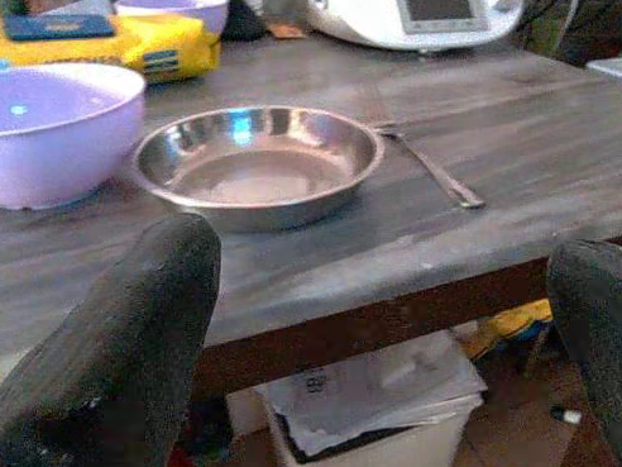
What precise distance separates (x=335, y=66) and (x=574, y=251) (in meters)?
0.56

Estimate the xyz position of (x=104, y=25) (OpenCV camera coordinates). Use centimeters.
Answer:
(-20.4, -20.5, 51.4)

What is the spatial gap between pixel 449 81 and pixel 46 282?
45.1 centimetres

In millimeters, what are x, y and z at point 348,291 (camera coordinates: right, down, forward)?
(19, 30, 262)

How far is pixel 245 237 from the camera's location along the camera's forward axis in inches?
11.66

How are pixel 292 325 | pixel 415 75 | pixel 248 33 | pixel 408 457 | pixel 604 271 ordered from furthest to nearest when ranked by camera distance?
pixel 408 457 > pixel 248 33 > pixel 415 75 > pixel 292 325 > pixel 604 271

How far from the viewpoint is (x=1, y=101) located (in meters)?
0.36

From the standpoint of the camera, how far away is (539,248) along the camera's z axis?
0.29 m

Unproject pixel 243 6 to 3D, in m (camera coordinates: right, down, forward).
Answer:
(-0.096, -0.322, 0.725)

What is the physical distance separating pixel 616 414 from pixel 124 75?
0.36 m

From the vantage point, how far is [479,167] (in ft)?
1.21

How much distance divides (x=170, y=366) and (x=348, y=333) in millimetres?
203

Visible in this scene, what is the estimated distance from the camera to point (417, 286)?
27.4cm

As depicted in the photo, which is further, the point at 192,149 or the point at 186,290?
the point at 192,149

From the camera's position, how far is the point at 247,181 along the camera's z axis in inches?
13.58

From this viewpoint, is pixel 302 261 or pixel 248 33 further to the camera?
pixel 248 33

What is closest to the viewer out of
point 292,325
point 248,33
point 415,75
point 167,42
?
point 292,325

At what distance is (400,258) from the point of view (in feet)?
0.91

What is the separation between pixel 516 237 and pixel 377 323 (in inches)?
3.81

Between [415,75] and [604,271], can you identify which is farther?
[415,75]

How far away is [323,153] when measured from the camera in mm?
369

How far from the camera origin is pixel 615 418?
0.08m

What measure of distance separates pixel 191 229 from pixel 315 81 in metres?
0.49
